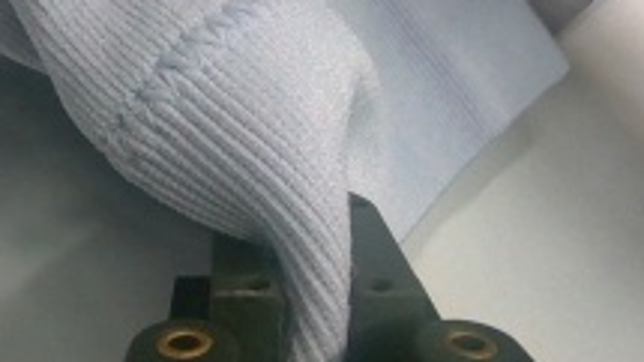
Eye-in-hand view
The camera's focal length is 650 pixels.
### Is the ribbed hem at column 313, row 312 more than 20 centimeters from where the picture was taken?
no

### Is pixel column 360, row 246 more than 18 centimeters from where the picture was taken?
no

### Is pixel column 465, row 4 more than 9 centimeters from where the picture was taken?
yes

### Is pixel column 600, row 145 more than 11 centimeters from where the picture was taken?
yes

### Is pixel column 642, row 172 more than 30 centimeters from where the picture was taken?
no

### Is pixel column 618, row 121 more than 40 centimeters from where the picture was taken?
no

